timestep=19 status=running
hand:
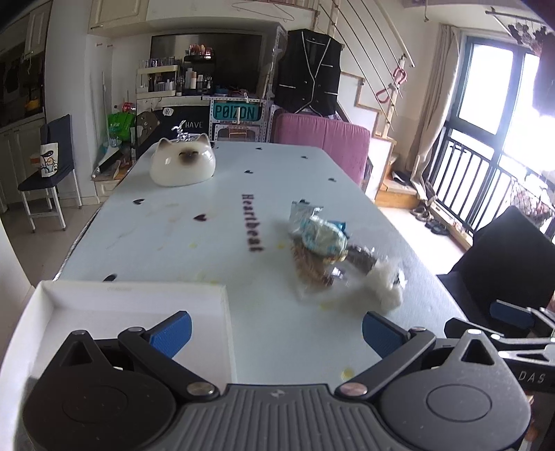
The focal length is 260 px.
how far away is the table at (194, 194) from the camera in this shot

58 centimetres.

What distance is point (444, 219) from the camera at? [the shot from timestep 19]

227 centimetres.

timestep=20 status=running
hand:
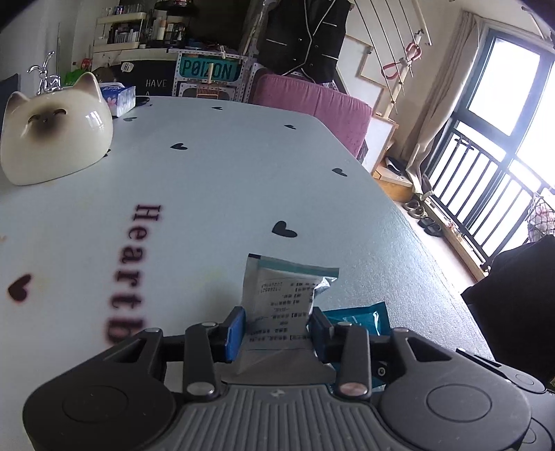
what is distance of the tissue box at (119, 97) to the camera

36 centimetres.

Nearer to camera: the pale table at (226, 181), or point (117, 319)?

Point (117, 319).

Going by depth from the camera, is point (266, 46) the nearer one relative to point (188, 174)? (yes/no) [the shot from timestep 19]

No.

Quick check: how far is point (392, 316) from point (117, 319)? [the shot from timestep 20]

22 centimetres.

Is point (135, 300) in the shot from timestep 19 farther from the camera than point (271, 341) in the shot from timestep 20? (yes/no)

Yes.

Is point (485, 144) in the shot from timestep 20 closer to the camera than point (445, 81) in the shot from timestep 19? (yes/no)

Yes.

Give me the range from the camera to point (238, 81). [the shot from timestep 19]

186 centimetres.

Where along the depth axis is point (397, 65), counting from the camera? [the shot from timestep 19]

157 centimetres.

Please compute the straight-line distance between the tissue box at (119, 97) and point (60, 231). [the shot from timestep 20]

35 centimetres.

